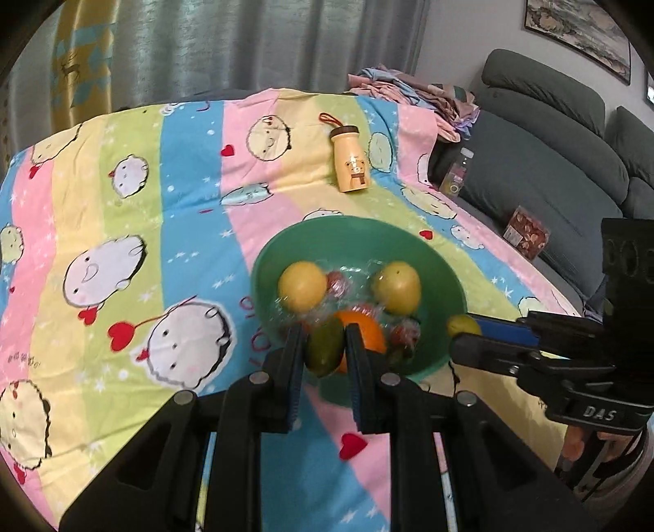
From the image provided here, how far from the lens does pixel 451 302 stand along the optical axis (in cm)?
24.0

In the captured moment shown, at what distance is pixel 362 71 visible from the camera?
64.1 cm

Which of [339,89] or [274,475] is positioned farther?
[339,89]

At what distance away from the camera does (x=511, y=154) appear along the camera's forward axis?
22.65 inches

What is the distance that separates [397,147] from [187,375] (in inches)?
26.77

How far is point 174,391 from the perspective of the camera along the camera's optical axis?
0.183m

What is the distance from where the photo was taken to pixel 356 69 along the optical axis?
88.8 centimetres

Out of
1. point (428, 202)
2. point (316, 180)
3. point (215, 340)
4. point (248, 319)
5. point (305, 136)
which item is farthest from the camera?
point (428, 202)

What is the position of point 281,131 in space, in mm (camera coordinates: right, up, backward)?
(-93, 269, -440)

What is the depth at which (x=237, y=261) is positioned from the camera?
320mm

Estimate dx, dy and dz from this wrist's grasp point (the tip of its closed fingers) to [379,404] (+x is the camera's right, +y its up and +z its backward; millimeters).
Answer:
(17, -10, 58)

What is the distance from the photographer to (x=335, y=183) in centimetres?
54.1

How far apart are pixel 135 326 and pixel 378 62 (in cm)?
137.9

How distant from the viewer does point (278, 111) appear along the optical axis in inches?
16.33

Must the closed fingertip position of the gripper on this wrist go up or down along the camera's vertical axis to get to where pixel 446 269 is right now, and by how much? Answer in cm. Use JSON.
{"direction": "up", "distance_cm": 3.3}

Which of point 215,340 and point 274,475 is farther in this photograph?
point 215,340

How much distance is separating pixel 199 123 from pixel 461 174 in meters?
0.694

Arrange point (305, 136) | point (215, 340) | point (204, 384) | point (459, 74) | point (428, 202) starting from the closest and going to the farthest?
point (204, 384)
point (215, 340)
point (305, 136)
point (428, 202)
point (459, 74)

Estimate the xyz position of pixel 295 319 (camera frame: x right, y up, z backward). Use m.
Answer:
(-0.032, -0.052, -0.247)

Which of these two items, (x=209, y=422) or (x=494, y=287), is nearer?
(x=209, y=422)

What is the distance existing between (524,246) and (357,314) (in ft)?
1.921

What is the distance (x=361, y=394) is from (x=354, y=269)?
248 mm

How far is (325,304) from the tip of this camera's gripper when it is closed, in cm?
14.0

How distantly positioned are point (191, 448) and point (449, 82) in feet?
4.848

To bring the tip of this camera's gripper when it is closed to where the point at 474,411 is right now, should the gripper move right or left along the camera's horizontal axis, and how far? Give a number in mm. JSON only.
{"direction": "right", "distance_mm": 45}

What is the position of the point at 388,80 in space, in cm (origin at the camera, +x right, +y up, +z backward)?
(18.0, 56.2, -58.3)

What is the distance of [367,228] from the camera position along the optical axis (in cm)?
30.2
